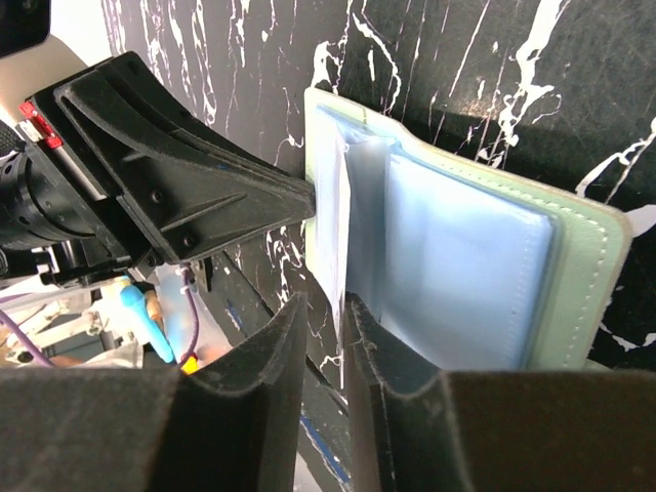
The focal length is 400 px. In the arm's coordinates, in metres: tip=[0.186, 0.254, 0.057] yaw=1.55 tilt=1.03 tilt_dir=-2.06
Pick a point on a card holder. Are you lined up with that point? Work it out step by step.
Card holder: pixel (490, 271)
Spot straight below the gripper: (373, 285)
Gap right in the picture ≈ 0.047 m
Gap up in the picture ≈ 0.028 m
Picture right, in the arm's axes = (cos(yaw), sin(yaw)) = (cos(1.55), sin(1.55)) = (0.021, 1.000)
Picture up, in the arm's axes = (-sin(yaw), cos(yaw)) = (-1.000, 0.021)
Move = gap right × picture right + gap up × picture up = 0.047 × (0.021, 1.000) + 0.028 × (-1.000, 0.021) = (-0.027, 0.048) m
New position = tip + move = (0.186, 0.254) + (-0.027, 0.048) = (0.159, 0.302) m
Length of the move = √((-0.027)² + 0.048²) = 0.055 m
Lined up (within 0.02 m)? 0.055 ≥ 0.02, so no
